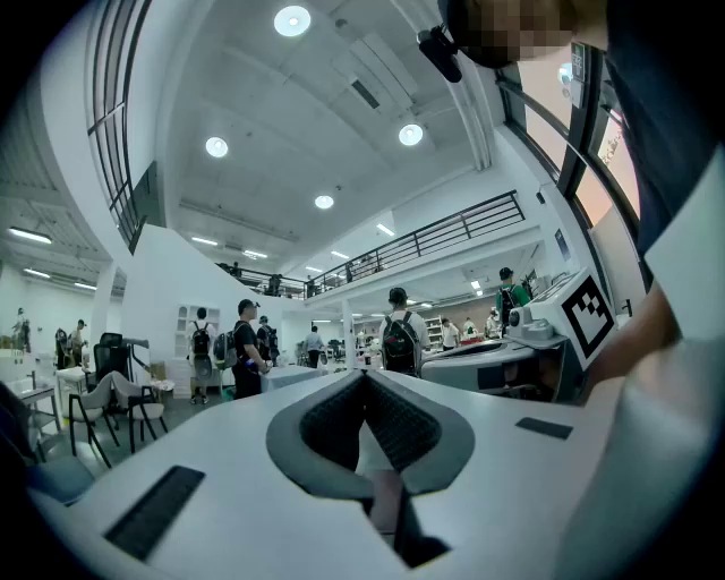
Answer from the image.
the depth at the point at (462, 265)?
Around 3.73 m.
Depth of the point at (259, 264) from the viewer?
Around 9.23 m.
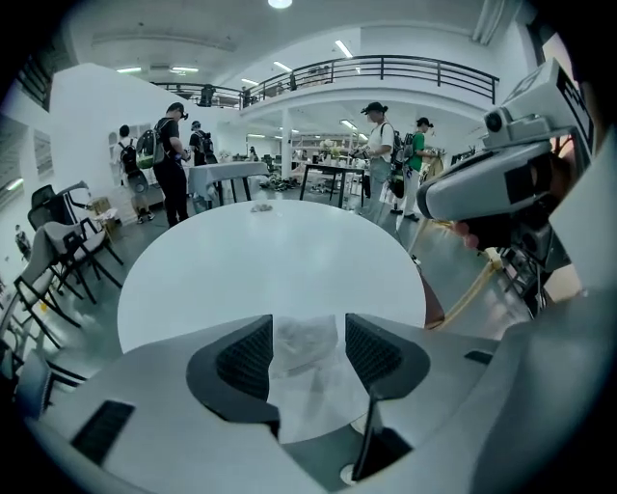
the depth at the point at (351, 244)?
Around 0.27 m.
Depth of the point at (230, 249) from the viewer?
Around 0.23 m.
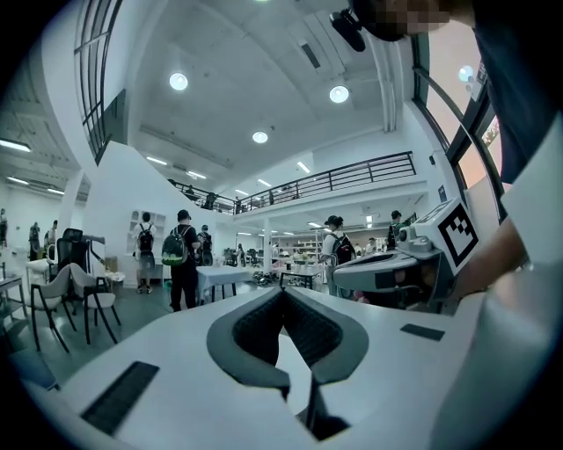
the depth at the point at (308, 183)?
Around 5.00 m.
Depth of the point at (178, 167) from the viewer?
Around 6.58 m.
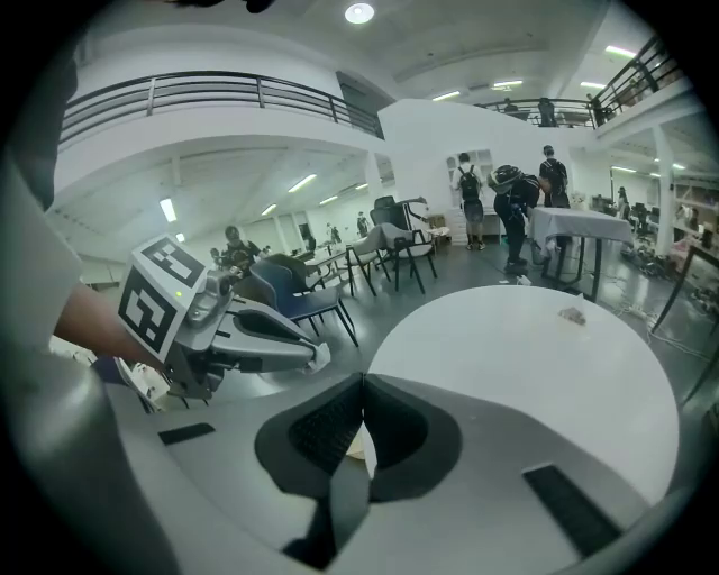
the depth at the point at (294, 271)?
Around 1.43 m.
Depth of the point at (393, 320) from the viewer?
Around 1.53 m.
